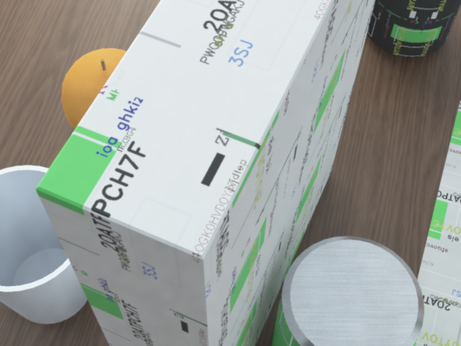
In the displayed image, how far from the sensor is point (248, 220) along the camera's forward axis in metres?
0.249

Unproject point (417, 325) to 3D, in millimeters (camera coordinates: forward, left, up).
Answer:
(366, -95, -77)

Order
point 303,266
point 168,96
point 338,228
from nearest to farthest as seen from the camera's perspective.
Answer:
point 168,96
point 303,266
point 338,228

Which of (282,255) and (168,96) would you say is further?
(282,255)

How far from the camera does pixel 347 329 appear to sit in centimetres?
36.3

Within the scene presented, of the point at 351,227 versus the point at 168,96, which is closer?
the point at 168,96

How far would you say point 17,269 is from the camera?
1.609 ft

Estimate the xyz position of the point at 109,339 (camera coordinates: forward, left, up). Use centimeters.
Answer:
(33.3, 5.6, -7.7)

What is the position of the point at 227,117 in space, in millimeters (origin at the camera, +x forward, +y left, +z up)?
(221, 1, 17)

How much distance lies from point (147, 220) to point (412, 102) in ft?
1.334

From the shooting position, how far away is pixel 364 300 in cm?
37.1

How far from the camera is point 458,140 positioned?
550 mm

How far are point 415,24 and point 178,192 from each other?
1.291 feet

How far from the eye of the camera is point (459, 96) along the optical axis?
57.2cm

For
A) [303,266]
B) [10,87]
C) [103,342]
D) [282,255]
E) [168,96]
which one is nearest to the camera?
[168,96]

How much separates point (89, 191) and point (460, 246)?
0.363 metres

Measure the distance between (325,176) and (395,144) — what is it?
0.251ft

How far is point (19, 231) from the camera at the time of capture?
1.549ft

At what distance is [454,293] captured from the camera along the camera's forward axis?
0.489m

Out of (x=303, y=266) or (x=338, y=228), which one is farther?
(x=338, y=228)

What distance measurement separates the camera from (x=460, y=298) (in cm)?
48.7

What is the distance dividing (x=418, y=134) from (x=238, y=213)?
36.0cm

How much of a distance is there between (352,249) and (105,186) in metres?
0.206
